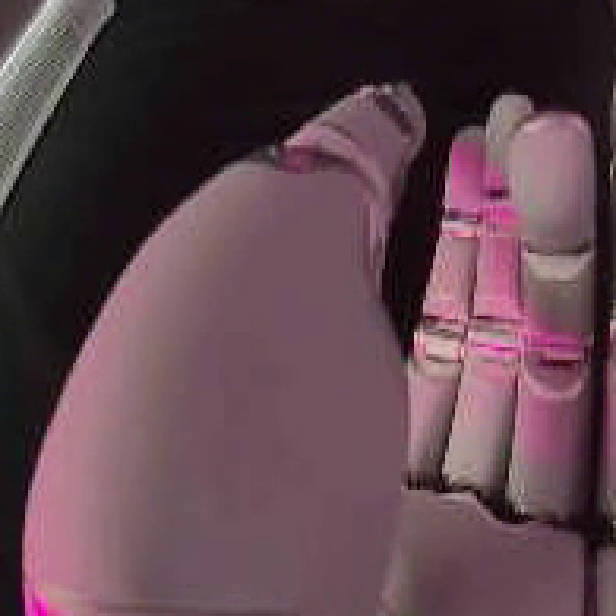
Can you tell how far point (71, 285) is from the camera? Answer: 41.1 in
What is the depth value of point (33, 244)? Answer: 45.8 in
Going by depth from the camera, is point (86, 251) the nearer one relative to point (52, 80)? Answer: yes
Work out how far point (544, 1) is from the camera's viewpoint. Answer: 28.4 in
Which one's nearer, point (554, 36) or point (115, 64)? Answer: point (554, 36)
how far between point (33, 244) and point (115, 64) Answer: 21.4 in
